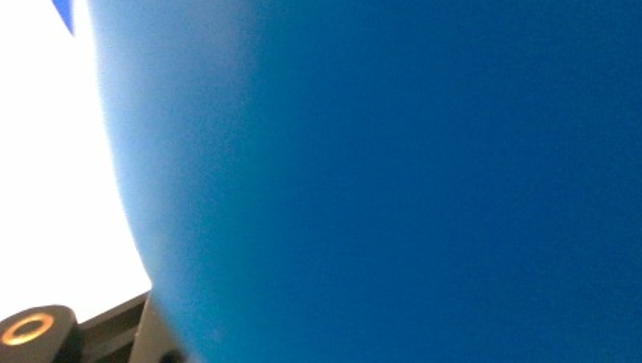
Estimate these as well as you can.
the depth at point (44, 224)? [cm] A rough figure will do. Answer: 18 cm
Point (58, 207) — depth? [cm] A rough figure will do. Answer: 19 cm
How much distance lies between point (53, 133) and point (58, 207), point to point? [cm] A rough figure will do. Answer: 7 cm
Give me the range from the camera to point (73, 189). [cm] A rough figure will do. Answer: 20 cm
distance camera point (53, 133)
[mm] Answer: 226 mm
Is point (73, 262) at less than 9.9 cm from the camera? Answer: no
